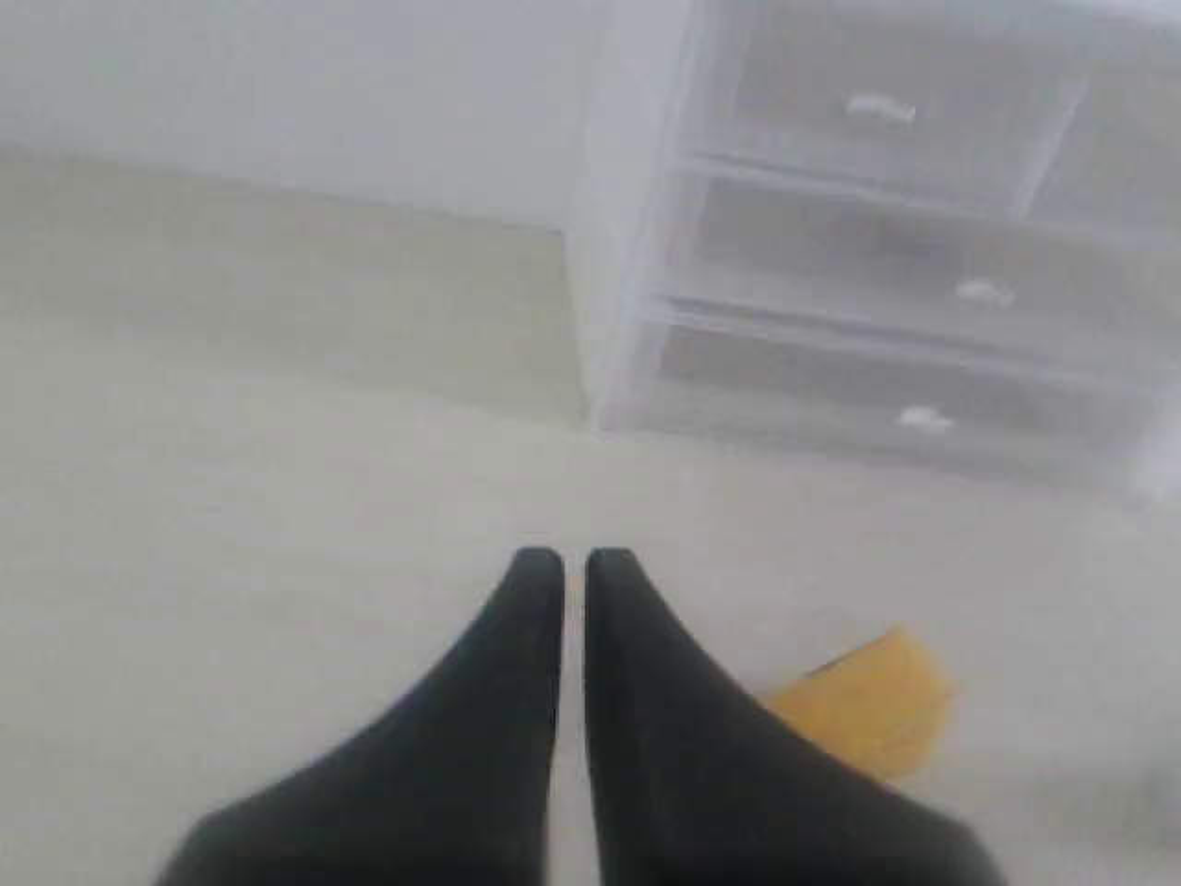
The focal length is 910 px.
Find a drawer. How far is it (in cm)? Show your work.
Location: (919, 106)
Edges: (704, 58), (1056, 127)
Size in pixels = √((1056 − 704)² + (127 − 58)²) = 359 px
Real size ≈ 16.8 cm
Depth = focal length × real size / size in pixels = 910 × 16.8 / 359 = 42.6 cm
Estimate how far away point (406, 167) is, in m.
0.644
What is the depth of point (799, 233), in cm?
44.1
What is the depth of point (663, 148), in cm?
41.2
